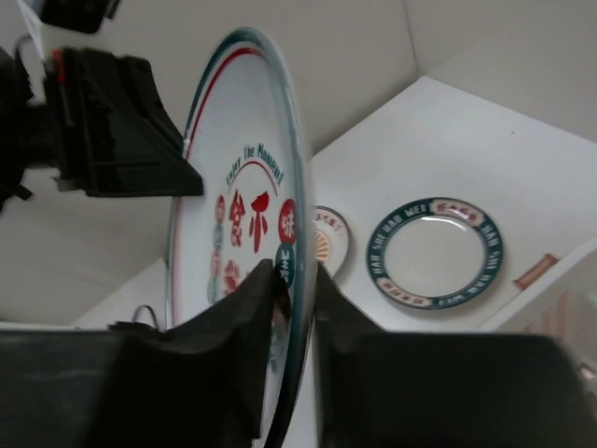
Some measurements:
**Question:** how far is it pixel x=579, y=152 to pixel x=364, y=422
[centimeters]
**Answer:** 70.0

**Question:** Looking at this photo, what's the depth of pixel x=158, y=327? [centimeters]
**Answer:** 69.9

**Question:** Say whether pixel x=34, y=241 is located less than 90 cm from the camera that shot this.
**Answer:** yes

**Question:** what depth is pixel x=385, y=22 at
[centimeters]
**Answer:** 76.6

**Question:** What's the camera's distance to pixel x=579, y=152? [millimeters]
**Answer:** 570

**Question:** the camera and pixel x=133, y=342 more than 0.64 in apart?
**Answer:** yes

